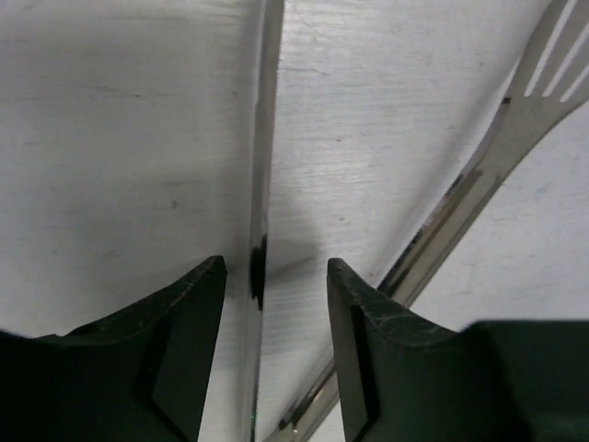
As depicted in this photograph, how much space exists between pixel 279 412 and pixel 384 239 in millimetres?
112

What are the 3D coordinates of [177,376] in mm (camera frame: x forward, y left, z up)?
(88, 27, -37)

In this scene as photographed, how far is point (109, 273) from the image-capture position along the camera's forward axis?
14.1 cm

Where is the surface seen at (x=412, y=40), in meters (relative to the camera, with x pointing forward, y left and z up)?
(0.133, -0.047, 0.068)

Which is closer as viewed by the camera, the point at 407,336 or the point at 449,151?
the point at 407,336

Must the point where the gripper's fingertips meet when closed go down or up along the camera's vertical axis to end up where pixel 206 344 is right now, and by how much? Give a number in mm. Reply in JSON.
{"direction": "down", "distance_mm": 23}

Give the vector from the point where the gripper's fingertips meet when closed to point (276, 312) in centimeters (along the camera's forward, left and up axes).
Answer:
(1.9, 0.0, -2.4)

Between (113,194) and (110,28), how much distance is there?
2.13 inches

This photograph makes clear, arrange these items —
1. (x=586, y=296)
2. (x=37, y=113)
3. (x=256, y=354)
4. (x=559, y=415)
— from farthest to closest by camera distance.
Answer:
1. (x=586, y=296)
2. (x=256, y=354)
3. (x=37, y=113)
4. (x=559, y=415)

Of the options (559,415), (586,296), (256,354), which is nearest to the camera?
(559,415)

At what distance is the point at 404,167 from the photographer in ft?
0.51

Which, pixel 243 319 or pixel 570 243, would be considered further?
pixel 570 243

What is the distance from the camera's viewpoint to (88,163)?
0.12 metres

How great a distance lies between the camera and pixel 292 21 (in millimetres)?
121

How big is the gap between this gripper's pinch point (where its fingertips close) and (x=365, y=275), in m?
0.05

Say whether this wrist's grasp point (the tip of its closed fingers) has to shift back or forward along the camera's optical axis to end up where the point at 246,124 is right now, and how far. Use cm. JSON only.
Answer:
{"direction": "back", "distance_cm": 1.8}

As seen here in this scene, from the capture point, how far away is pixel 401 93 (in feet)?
0.46

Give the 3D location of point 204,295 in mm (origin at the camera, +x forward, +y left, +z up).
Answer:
(116, 27, -23)

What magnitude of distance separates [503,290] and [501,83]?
11.4 centimetres

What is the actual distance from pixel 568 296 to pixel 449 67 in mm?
168

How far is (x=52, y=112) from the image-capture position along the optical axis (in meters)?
0.12

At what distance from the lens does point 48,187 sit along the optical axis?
123 mm

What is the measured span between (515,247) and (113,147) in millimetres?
196

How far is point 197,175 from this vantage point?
0.13 m

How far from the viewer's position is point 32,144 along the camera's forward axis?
0.12 m
